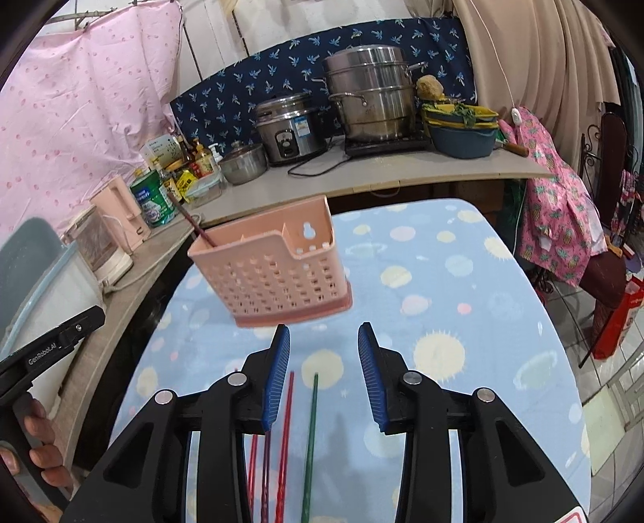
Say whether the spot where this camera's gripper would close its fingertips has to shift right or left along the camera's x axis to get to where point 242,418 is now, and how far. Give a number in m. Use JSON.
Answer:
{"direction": "left", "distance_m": 0.026}

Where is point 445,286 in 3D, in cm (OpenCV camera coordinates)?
(17.4, 2.3, 32.7)

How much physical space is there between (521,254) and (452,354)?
72.0 cm

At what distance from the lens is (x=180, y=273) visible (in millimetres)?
700

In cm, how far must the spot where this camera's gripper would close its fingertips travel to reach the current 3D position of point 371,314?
21.2

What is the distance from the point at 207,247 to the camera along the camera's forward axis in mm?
334

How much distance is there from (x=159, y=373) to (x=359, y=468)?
0.354m

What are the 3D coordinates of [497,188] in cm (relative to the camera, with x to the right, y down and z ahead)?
(56.3, -26.5, 63.2)

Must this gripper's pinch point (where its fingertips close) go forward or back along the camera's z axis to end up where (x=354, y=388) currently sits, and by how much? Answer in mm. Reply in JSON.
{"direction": "forward", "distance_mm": 130}

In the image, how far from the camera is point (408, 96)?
613mm

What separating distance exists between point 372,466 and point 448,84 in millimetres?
1192

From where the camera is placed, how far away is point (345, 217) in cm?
54.8

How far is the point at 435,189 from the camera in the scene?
0.647 metres

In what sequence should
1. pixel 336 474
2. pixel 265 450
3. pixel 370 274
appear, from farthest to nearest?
1. pixel 370 274
2. pixel 265 450
3. pixel 336 474

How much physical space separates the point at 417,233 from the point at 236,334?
361mm

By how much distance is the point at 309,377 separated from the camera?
0.284m

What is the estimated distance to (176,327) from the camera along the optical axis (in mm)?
416

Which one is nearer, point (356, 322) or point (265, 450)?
point (265, 450)

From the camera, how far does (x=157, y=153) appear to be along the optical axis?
899 millimetres

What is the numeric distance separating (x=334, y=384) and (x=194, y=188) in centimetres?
86.0

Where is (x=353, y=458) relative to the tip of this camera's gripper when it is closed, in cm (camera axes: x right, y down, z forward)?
(2.9, 15.3, 6.8)

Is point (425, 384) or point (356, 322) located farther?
point (356, 322)

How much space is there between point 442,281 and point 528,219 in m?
0.628

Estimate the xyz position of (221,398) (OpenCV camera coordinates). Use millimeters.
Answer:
(-32, 40, 65)

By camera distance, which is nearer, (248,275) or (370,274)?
(248,275)

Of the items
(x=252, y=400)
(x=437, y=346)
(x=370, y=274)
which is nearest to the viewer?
(x=252, y=400)

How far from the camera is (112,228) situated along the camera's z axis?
54.7 centimetres
